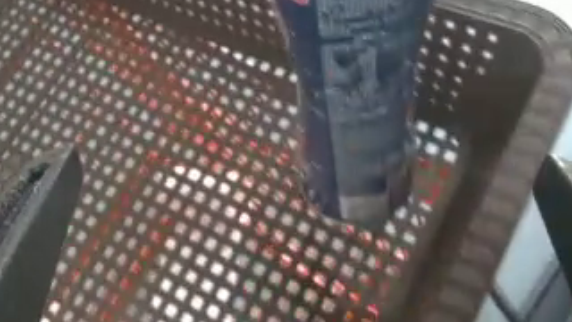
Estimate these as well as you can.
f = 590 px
**Question:** Find the depth of the can @ column 360, row 54. I need it in centimetres. Use a full sentence.
**Answer:** The can @ column 360, row 54 lies at roughly 17.8cm from the camera.

**Question:** what is distance of the spot at column 77, row 253 to the camera
I need it in centimetres. Use a full sentence.
**Answer:** Looking through the camera, the spot at column 77, row 253 is about 34.1cm away.

**Question:** Give the 3D distance separating the can @ column 360, row 54 and the spot at column 521, row 45. I need it in centimetres. Use a full sentence.
**Answer:** From the can @ column 360, row 54 to the spot at column 521, row 45 it is 13.8cm.

**Question:** Depth estimate for the spot at column 328, row 147, please. I need it in centimetres. Use a full sentence.
**Answer:** From where the picture was taken, the spot at column 328, row 147 is about 23.5cm away.

**Question:** Okay, the spot at column 535, row 111 versus the spot at column 467, row 61: which one's closer to the camera? Use a full sentence.
**Answer:** Looking at the spot at column 535, row 111 and the spot at column 467, row 61, the camera sits closer to the spot at column 535, row 111.

**Question:** Is the spot at column 261, row 292 more remote from the camera than the spot at column 542, row 61? Return a boolean.
**Answer:** true

**Question:** What's the distance from my viewpoint to the spot at column 521, row 45 (centimetres)? Use a full sentence.
**Answer:** From the lens, the spot at column 521, row 45 is about 28.2cm away.

